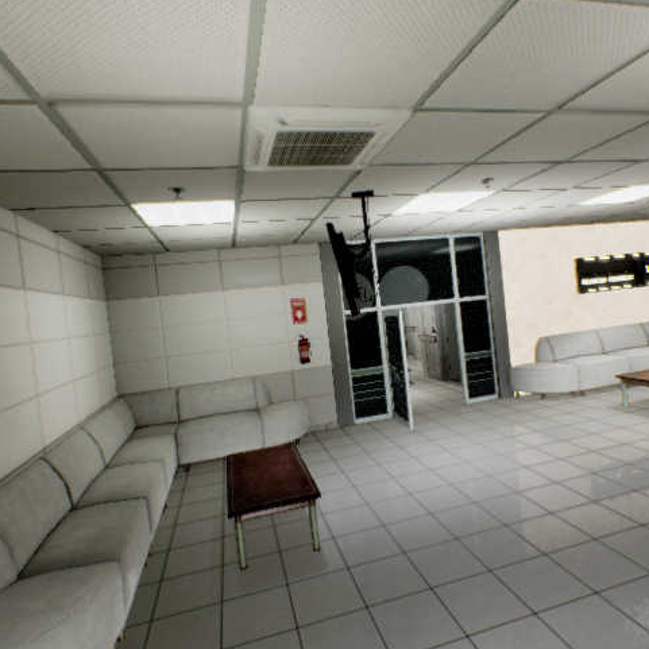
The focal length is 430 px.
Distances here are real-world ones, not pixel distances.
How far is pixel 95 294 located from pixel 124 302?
0.66m

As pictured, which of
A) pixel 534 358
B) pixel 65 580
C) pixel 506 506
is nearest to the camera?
pixel 65 580

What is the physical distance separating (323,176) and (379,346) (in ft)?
15.2

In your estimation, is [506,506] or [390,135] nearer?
[390,135]

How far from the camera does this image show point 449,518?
13.6 ft

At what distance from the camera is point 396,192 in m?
4.55

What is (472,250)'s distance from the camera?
831cm

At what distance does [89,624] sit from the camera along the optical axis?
264 cm

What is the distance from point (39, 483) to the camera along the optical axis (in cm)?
359

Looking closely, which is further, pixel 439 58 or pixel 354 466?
pixel 354 466

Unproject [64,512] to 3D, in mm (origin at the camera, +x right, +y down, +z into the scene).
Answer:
(-2167, 1563, 3748)

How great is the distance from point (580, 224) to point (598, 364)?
2.92 m

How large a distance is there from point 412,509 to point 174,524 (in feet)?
8.33

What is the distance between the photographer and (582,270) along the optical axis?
8723 mm

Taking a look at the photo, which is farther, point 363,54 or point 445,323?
point 445,323

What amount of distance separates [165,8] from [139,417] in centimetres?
618

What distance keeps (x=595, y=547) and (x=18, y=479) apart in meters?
4.54

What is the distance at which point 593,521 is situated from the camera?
3.78 m

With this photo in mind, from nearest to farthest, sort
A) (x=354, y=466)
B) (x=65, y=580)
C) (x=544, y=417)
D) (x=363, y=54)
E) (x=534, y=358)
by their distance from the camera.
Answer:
(x=363, y=54) → (x=65, y=580) → (x=354, y=466) → (x=544, y=417) → (x=534, y=358)

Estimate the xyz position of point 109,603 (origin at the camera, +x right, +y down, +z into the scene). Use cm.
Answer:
(-135, 176, 283)

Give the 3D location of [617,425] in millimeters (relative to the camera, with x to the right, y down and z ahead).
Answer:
(4256, 1460, 6107)

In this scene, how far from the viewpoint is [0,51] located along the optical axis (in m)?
1.77

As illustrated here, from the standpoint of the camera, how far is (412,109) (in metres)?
2.60
